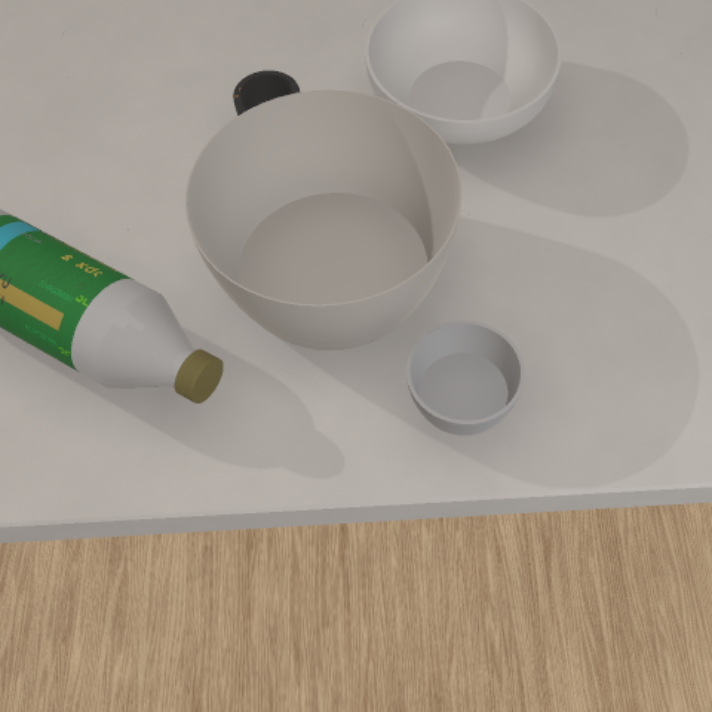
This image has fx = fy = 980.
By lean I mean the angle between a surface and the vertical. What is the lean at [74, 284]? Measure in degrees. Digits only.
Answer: 87
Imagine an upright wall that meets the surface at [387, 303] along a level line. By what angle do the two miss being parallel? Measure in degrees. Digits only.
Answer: 6
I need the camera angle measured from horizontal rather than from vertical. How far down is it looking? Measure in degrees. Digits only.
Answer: 60
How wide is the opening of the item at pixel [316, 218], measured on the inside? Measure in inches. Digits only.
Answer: 6
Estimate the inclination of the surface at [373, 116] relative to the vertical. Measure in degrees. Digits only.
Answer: 7
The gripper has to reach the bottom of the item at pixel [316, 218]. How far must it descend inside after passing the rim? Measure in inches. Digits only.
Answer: 3
